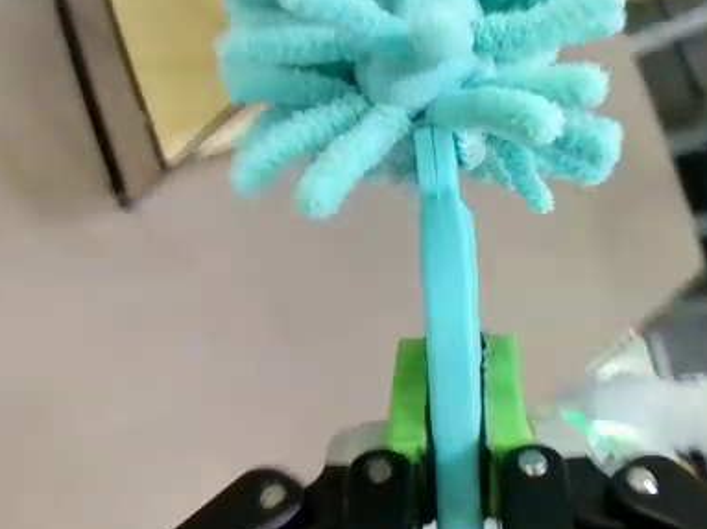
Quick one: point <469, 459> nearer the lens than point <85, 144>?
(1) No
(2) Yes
2
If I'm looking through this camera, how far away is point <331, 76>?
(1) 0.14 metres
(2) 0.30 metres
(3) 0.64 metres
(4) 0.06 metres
1
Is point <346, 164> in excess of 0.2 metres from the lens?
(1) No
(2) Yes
1
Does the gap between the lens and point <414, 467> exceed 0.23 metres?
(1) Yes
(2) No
2
